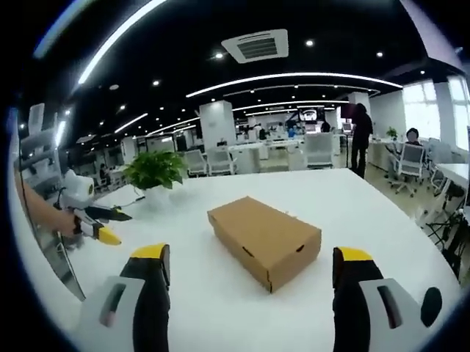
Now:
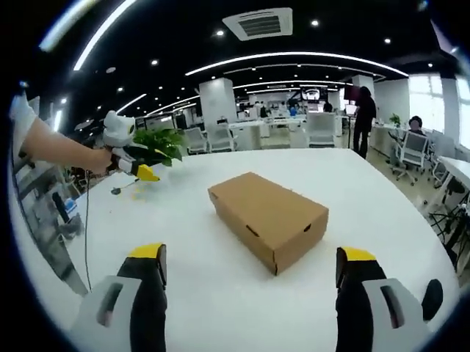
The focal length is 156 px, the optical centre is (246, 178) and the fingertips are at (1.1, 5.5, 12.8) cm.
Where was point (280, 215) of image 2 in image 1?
[274, 238]
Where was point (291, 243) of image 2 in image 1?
[285, 263]
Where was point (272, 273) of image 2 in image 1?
[267, 292]
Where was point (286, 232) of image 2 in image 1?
[280, 252]
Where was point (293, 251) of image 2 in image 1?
[287, 271]
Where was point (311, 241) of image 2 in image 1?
[305, 261]
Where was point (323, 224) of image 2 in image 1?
[316, 244]
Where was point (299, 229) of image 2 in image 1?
[292, 250]
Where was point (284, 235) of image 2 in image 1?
[278, 255]
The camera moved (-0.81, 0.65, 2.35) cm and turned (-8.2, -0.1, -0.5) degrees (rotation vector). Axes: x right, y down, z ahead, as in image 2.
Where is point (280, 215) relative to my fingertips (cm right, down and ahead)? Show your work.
Match in image 1: (274, 238)
Lens distortion: small
Without the rotation = (274, 238) rotated by (8.2, 0.1, 0.5) degrees = (273, 214)
Disparity in x = 273 − 280 = -7 px, too small to triangulate
Depth by eye ≈ 29.2 cm
Right of the camera ≈ 6.6 cm
Down from the camera ≈ 7.3 cm
From the fingertips = (right, down, depth) − fingertips = (6.6, 7.3, 29.2) − (1.1, 5.5, 12.8) = (5.5, 1.8, 16.4) cm
Between the fingers? no
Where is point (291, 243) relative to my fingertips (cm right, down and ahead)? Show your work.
Match in image 1: (285, 263)
Lens distortion: too large to triangulate
Depth by eye ≈ 24.1 cm
Right of the camera ≈ 7.8 cm
Down from the camera ≈ 11.2 cm
From the fingertips = (right, down, depth) − fingertips = (7.8, 11.2, 24.1) − (1.1, 5.5, 12.8) = (6.7, 5.7, 11.3) cm
Between the fingers? no
